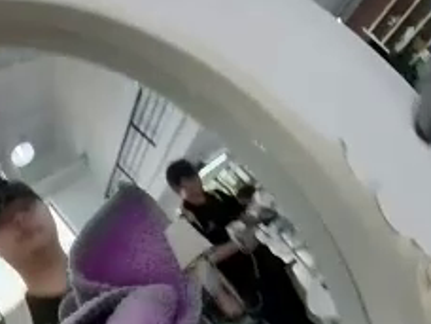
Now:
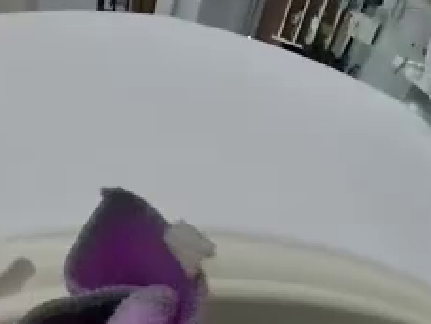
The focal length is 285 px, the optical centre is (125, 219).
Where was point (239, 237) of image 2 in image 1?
[139, 12]
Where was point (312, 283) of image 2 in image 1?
[164, 33]
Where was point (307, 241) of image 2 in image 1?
[178, 28]
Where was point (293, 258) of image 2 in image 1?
[162, 26]
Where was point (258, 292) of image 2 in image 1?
[131, 23]
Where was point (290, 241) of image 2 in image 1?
[167, 24]
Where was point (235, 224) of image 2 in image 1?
[142, 10]
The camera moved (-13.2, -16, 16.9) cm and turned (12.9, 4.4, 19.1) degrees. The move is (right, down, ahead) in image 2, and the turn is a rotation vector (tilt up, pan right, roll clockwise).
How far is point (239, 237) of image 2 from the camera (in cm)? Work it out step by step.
Match in image 1: (139, 12)
Lens distortion: too large to triangulate
Estimated depth: about 14.6 cm
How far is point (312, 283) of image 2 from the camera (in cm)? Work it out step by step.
Match in image 1: (164, 33)
Lens distortion: too large to triangulate
Estimated depth: about 13.0 cm
